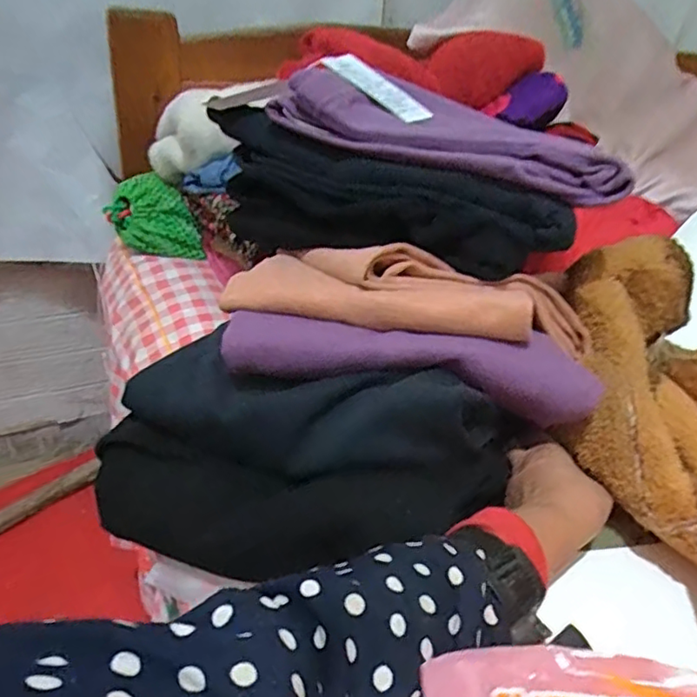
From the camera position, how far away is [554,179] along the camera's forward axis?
1.453 ft

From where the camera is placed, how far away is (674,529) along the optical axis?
404 mm

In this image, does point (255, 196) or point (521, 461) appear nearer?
point (521, 461)

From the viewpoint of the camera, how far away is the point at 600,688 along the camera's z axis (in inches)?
8.81

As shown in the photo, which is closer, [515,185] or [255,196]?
[515,185]

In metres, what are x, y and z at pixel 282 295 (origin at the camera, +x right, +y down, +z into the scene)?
(-0.050, -0.039, 0.445)

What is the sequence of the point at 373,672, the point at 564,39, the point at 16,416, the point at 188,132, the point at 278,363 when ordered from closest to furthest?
the point at 373,672
the point at 278,363
the point at 188,132
the point at 564,39
the point at 16,416

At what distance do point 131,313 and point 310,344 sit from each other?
35.5 centimetres

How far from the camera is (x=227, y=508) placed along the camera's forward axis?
0.44m

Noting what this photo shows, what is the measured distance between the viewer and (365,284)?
44.1 centimetres

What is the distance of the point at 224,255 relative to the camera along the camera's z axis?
0.70 meters

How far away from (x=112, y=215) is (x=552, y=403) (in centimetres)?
60.3

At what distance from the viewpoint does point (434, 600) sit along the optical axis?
11.36 inches

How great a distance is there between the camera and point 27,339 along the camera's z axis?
1.01 m

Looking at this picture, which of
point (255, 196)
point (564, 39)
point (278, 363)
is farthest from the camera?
point (564, 39)

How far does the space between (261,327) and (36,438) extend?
2.829ft

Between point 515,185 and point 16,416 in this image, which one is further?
point 16,416

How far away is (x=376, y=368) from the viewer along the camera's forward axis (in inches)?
16.87

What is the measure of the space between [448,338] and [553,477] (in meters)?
0.12

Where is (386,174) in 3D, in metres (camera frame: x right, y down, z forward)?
(0.031, -0.141, 0.482)

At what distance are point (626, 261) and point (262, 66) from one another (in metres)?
0.70

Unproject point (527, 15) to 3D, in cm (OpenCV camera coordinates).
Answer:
(27.2, -50.8, 90.7)

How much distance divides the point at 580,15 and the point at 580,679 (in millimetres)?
1024
